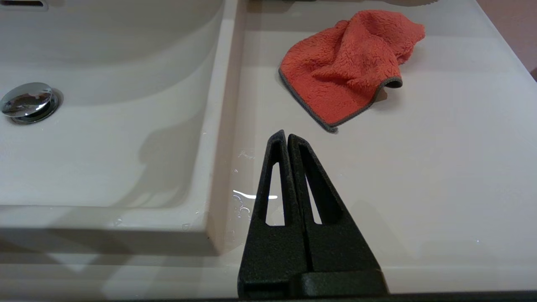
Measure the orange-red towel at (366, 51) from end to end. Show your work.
Physical size ≈ 17.2 cm
Edges: (297, 100), (411, 21)
Apparent size = √((411 − 297)² + (100 − 21)²) = 139 px
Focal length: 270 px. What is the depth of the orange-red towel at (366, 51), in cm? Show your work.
Depth = focal length × physical size ÷ apparent size = 270 × 17.2 ÷ 139 = 33.4 cm
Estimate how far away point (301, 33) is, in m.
0.376
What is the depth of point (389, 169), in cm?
27.2
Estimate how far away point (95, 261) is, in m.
0.229
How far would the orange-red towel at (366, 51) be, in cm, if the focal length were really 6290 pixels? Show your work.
Depth = focal length × physical size ÷ apparent size = 6290 × 17.2 ÷ 139 = 778.3 cm
